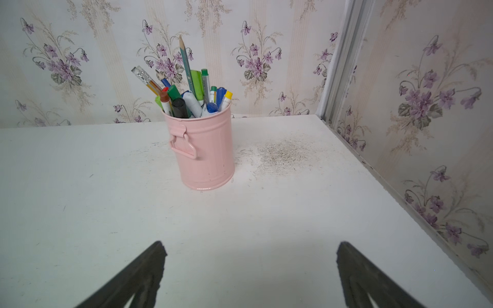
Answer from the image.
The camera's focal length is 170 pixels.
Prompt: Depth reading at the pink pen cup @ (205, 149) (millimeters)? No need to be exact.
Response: 234

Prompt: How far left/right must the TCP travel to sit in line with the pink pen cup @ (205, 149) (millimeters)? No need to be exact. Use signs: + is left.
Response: 56

